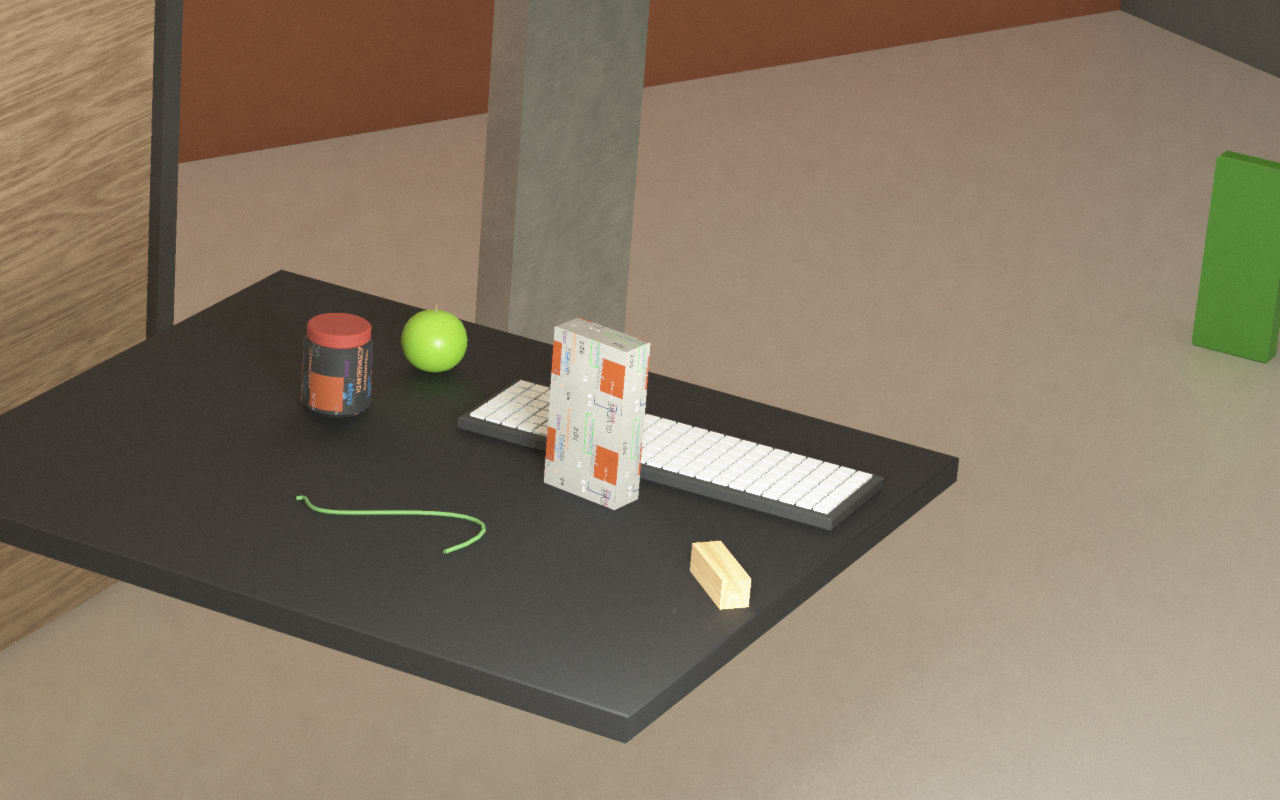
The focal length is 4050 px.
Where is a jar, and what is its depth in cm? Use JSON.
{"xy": [337, 365], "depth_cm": 423.7}
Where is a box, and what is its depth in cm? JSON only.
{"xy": [596, 413], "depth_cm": 408.1}
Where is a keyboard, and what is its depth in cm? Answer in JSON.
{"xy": [698, 461], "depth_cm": 418.9}
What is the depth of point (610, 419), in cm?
407.2
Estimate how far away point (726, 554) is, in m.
3.954
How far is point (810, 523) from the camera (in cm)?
410.1
